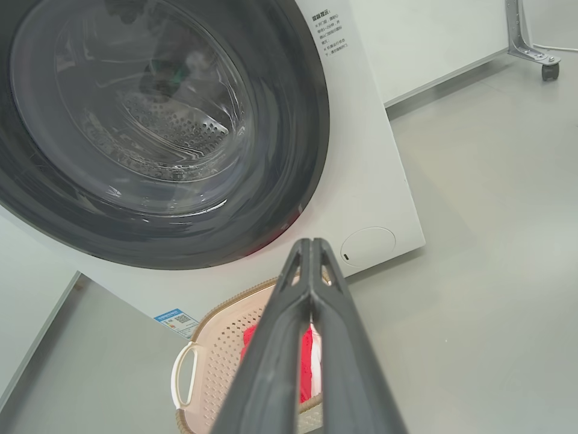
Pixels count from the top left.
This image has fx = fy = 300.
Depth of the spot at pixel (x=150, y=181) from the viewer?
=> 50.6 cm
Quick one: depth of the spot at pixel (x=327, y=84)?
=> 39.5 cm
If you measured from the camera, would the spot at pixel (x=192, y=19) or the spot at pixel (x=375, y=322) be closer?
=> the spot at pixel (x=192, y=19)
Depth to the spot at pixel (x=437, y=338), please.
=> 41.5 cm
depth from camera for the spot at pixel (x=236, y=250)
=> 50.2 cm
